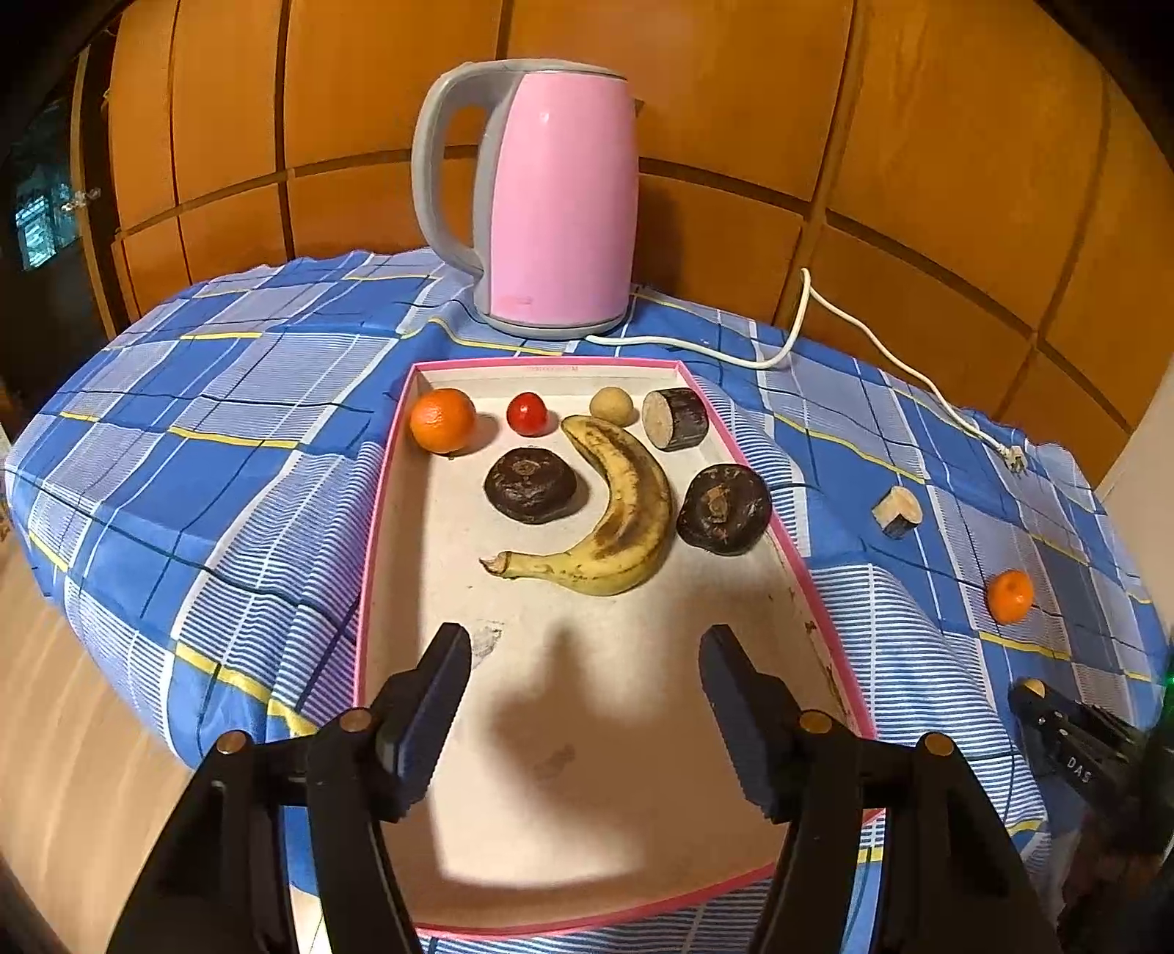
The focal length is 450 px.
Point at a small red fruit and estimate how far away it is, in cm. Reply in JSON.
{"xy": [527, 414], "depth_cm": 26.1}
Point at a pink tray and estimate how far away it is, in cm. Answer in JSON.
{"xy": [796, 564], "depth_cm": 19.6}
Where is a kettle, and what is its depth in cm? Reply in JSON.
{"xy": [553, 199], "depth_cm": 27.9}
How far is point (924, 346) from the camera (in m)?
0.434
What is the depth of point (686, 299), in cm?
49.9
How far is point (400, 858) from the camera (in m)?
0.115
